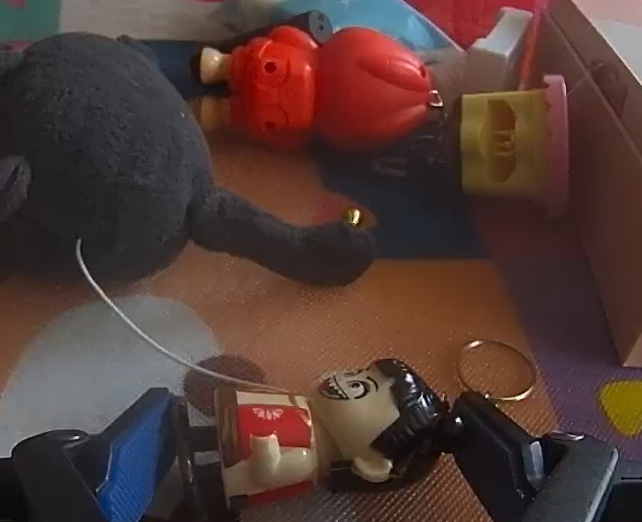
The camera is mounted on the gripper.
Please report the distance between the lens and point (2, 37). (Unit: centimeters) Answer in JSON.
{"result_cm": 34.6}
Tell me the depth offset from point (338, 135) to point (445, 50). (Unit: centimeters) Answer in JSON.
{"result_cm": 4.1}
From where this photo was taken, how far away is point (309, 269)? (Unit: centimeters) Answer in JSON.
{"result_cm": 20.6}
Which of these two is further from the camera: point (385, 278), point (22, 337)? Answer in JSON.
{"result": "point (385, 278)"}
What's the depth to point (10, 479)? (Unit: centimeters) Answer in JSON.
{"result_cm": 8.4}
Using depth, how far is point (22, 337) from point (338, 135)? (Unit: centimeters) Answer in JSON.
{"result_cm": 13.7}
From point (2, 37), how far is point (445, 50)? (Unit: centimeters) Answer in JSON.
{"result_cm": 25.6}
